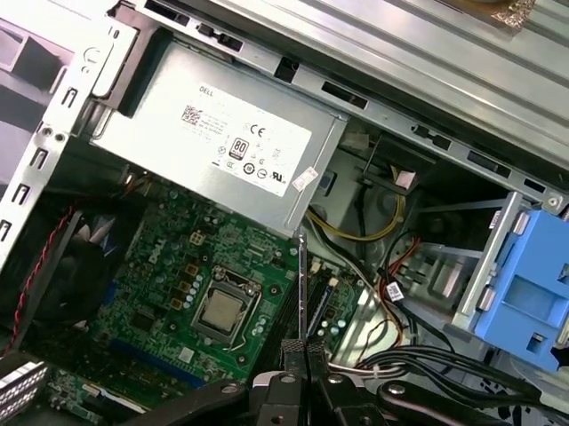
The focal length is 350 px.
1. camera to point (309, 285) distance pls
[centimeters] Number only.
34.4
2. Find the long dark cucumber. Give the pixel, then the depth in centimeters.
can't see any long dark cucumber
3. Tell me the distance between the camera and the power supply at (179, 89). [centimeters] Number only.
20.9
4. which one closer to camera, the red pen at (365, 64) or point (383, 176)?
not visible
